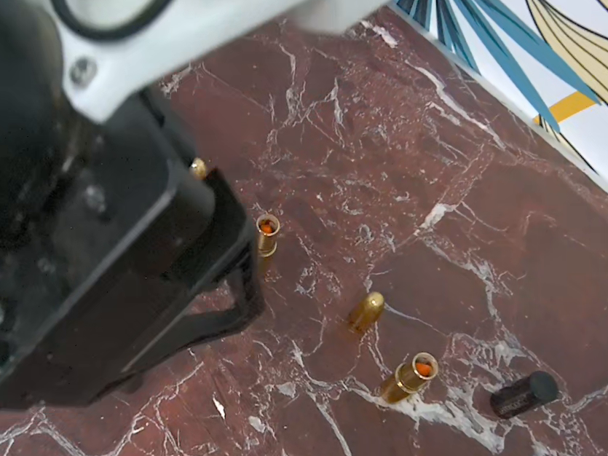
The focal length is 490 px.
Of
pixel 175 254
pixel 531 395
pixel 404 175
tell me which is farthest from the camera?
pixel 404 175

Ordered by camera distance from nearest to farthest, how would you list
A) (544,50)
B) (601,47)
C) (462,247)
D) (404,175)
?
(462,247) → (404,175) → (601,47) → (544,50)

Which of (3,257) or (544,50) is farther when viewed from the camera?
(544,50)

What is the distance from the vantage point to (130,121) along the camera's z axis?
9.7cm

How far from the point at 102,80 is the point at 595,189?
0.515 metres

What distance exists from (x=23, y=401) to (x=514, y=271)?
0.413 m

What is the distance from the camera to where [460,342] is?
0.391 metres

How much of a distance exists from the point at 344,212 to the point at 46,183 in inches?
13.56

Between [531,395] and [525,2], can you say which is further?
[525,2]

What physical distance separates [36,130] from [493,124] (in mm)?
498

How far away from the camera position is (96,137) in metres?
0.100

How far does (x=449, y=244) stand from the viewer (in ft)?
1.437

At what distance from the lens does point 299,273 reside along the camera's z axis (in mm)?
391

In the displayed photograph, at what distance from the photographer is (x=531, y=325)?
413 mm

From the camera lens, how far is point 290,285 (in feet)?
1.256

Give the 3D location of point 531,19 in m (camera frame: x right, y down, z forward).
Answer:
(0.217, -0.186, 0.531)

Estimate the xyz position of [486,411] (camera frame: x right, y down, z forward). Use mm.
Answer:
(132, 127, 365)

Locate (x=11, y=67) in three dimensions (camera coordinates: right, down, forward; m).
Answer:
(-0.054, -0.027, 0.089)

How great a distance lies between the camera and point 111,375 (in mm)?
117

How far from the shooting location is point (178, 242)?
0.098 m

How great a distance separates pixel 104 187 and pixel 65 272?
0.058ft

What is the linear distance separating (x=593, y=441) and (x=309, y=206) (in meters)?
0.270

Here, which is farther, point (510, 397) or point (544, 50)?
point (544, 50)
